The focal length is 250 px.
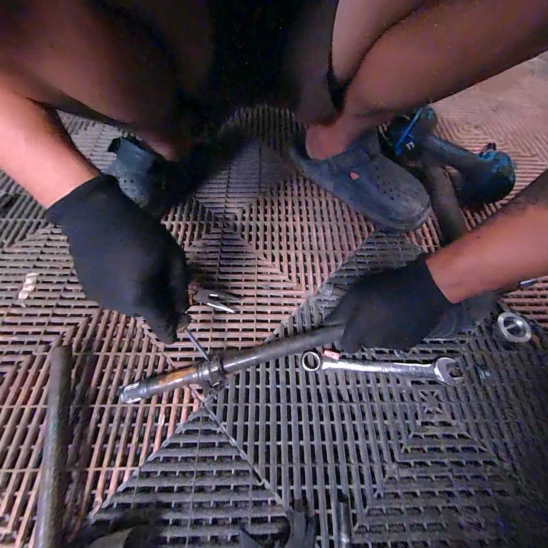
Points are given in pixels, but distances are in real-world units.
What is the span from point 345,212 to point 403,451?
36.4cm

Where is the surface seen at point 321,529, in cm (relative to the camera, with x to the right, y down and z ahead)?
(4.9, 26.6, 26.0)

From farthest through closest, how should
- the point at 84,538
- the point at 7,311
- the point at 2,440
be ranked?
the point at 7,311 > the point at 2,440 > the point at 84,538

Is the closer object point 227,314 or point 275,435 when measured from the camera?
point 275,435

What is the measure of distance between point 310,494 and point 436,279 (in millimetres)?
265

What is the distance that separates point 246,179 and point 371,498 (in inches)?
19.99

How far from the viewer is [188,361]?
0.331 metres

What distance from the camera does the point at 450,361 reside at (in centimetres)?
33.5

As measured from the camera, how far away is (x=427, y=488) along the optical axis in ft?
0.914

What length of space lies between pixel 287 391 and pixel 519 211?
292 millimetres

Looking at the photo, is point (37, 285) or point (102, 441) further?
point (37, 285)

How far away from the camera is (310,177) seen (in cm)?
48.1

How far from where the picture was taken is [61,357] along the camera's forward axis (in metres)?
0.299

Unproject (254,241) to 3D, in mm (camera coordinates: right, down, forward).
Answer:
(-33, -55, 428)

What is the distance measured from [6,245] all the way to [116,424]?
1.165 ft

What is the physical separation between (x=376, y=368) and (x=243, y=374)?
0.175 metres

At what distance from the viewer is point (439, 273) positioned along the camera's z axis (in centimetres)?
24.8

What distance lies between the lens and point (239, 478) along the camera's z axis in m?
0.278

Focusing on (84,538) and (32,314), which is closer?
(84,538)

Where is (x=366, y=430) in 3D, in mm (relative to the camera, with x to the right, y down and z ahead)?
(110, 187, 300)

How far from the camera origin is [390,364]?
33.3cm

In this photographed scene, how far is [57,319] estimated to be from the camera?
1.152 feet

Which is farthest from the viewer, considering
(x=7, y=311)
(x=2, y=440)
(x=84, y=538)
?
(x=7, y=311)
